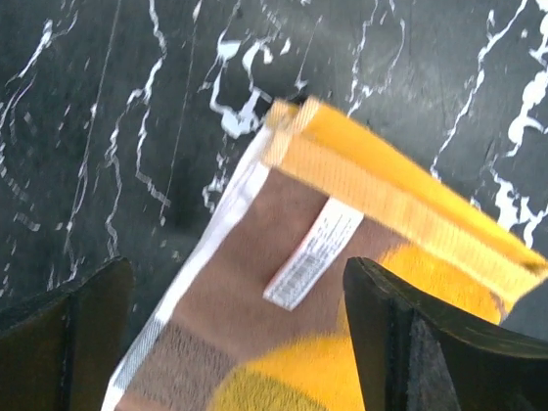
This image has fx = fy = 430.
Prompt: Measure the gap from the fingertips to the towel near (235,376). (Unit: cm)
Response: About 8.5 centimeters.

